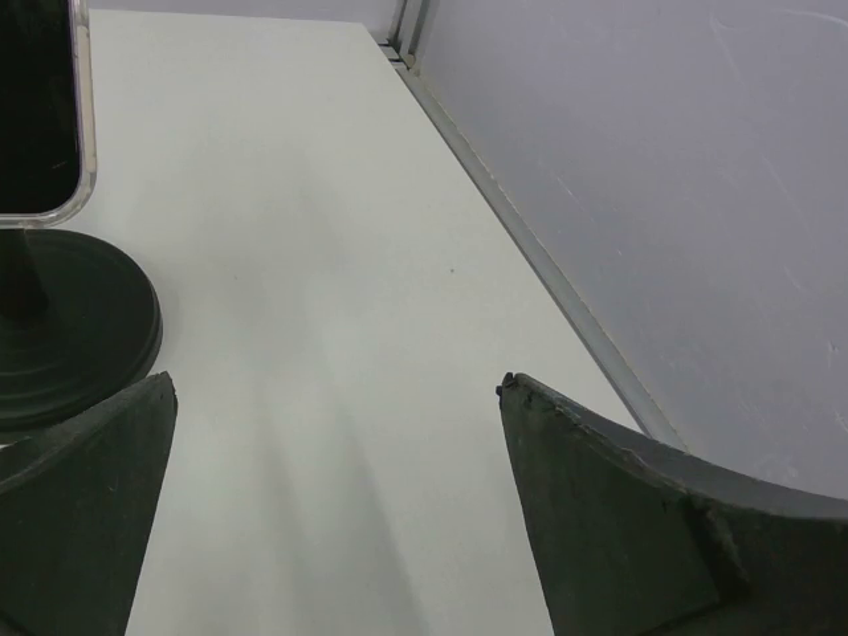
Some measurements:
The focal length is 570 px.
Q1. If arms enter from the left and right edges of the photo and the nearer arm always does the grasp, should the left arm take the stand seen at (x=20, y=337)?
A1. yes

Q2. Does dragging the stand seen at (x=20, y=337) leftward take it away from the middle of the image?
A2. yes

